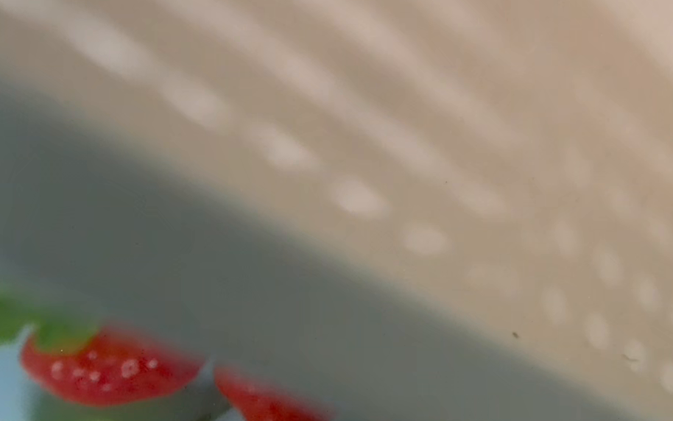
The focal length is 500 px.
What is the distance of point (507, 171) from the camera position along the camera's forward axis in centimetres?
11.7

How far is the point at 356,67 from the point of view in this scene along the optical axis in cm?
10.8

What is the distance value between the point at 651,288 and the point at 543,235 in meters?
0.041

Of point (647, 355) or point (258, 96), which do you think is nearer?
point (258, 96)

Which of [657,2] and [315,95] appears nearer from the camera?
[315,95]

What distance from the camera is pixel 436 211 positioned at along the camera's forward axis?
0.111 metres

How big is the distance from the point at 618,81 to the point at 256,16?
0.093 m

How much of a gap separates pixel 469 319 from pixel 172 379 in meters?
0.064

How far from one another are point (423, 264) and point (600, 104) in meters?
0.065

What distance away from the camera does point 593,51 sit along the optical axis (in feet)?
0.403

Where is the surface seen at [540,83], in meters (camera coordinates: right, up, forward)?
(0.052, 0.030, 0.119)

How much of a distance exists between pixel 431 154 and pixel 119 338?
0.228 ft

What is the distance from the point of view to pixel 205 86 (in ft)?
0.323

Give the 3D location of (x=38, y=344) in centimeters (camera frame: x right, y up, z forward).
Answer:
(-4.6, -2.0, 8.6)

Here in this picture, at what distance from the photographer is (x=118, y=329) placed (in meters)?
0.090

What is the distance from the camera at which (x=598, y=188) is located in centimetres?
12.3

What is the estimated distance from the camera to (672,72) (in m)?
0.130

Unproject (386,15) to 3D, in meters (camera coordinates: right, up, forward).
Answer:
(0.012, 0.039, 0.109)

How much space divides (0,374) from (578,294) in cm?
12.2

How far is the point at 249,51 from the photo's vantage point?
0.336 feet
